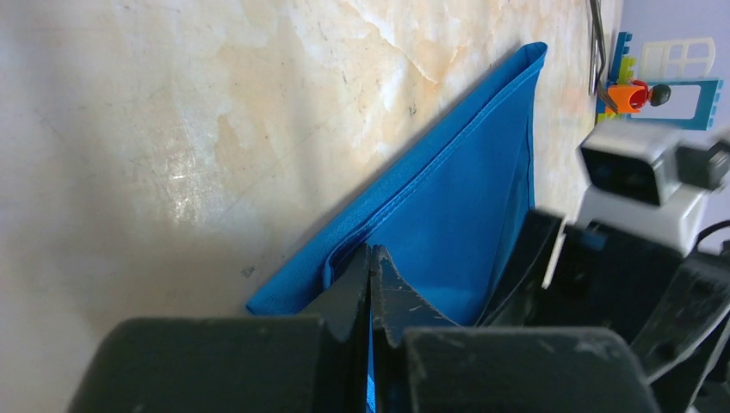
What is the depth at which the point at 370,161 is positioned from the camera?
0.15 meters

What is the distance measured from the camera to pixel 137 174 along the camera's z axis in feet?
0.29

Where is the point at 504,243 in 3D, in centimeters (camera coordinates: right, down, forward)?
(9.6, 2.6, 26.6)

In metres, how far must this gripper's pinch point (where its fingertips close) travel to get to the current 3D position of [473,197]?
0.10

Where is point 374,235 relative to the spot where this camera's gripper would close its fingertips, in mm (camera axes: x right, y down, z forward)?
(2, -7, 7)

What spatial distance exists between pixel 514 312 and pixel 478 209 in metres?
0.07

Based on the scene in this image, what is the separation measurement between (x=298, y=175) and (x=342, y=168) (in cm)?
2.1

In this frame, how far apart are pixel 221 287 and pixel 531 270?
18.1cm

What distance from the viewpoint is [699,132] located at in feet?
1.62

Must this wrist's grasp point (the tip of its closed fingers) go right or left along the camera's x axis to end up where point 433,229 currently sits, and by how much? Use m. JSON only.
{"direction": "right", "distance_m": 0.032}

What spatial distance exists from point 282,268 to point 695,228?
0.679ft

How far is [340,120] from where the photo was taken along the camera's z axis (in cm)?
13.6

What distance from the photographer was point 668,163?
17.5 centimetres

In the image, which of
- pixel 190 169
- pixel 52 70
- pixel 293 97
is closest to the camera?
pixel 52 70

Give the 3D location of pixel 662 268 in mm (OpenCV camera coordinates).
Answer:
(146, 31, 184)

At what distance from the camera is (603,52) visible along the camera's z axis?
0.41 m

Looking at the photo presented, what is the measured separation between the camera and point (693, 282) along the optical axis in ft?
0.55

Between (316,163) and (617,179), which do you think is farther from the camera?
(617,179)

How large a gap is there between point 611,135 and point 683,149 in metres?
0.03

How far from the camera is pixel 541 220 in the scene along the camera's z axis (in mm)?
229

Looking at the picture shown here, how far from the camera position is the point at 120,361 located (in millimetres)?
31

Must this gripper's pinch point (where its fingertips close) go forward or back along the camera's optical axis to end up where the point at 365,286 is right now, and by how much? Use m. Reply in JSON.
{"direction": "back", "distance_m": 0.048}

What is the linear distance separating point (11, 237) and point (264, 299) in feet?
0.21

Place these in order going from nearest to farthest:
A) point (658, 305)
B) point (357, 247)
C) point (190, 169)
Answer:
point (190, 169) < point (357, 247) < point (658, 305)

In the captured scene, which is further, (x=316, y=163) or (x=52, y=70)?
(x=316, y=163)

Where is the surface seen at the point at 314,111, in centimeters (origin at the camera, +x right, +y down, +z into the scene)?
(-1.9, -3.2, 12.5)
